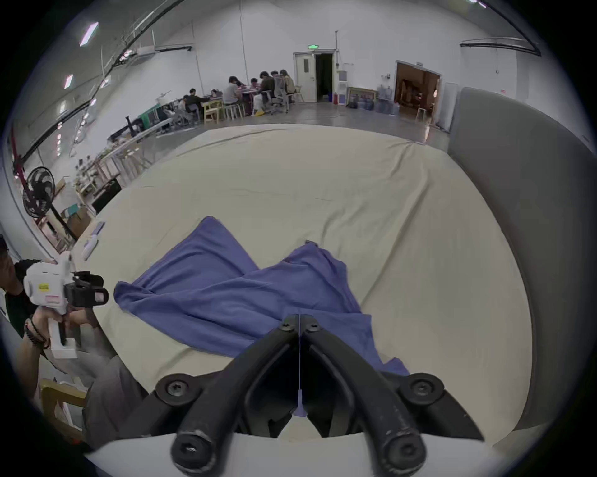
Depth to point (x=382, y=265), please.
330 mm
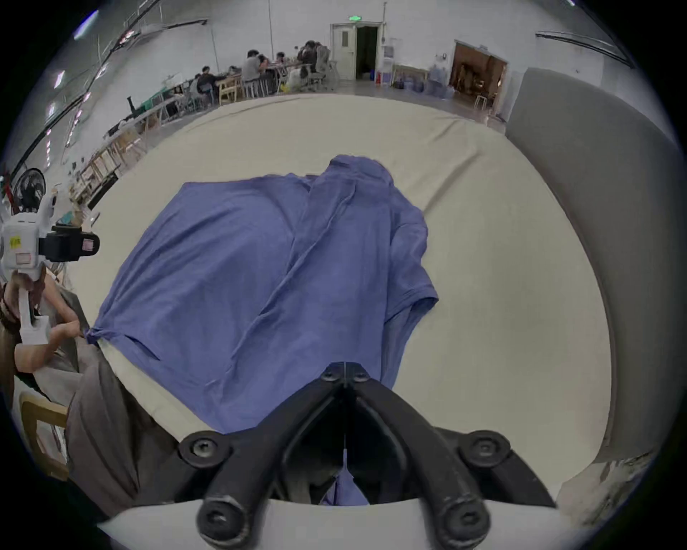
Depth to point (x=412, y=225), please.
278 mm
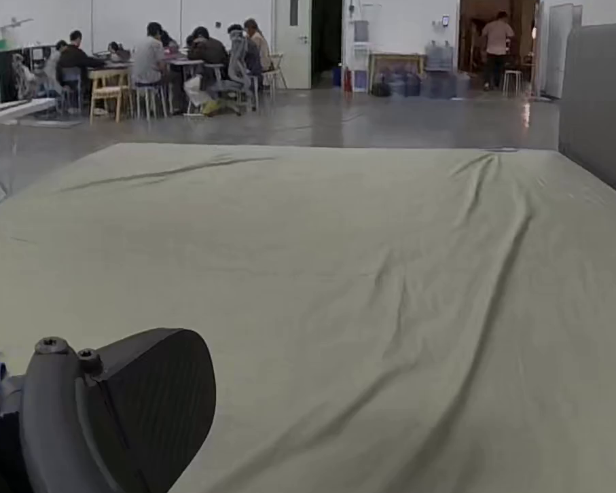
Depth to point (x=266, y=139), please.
3735 mm
